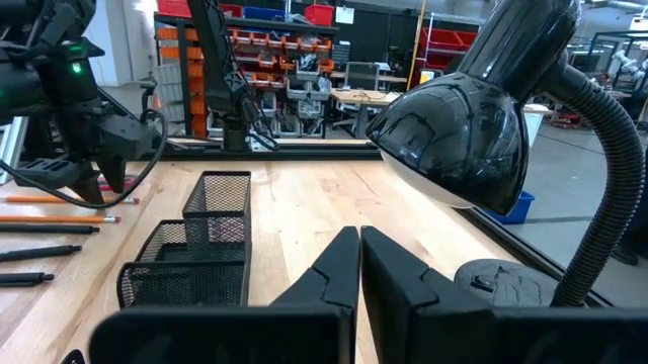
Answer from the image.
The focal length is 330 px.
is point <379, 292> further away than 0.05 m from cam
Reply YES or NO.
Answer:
YES
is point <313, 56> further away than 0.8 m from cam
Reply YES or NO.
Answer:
YES
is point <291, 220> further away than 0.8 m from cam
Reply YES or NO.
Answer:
NO
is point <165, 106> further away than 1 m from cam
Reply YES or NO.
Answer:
YES
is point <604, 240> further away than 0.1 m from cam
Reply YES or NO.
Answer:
YES
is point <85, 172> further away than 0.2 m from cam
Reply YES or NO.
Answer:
YES
